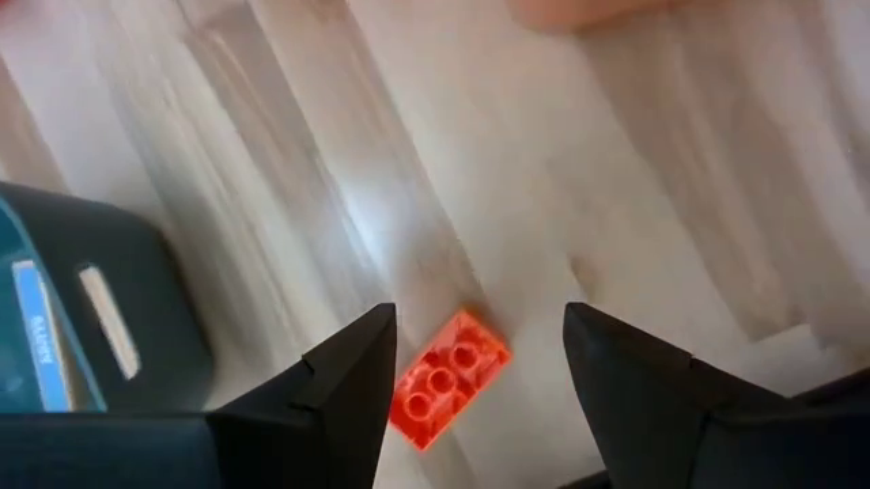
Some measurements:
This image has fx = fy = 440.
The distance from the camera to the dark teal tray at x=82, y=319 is 165 mm.
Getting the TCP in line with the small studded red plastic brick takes 7 mm left and 70 mm down.
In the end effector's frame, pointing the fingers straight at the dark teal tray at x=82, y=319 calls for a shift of 146 mm left and 27 mm down.
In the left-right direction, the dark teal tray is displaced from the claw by 146 mm left.
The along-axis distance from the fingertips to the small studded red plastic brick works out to 73 mm.
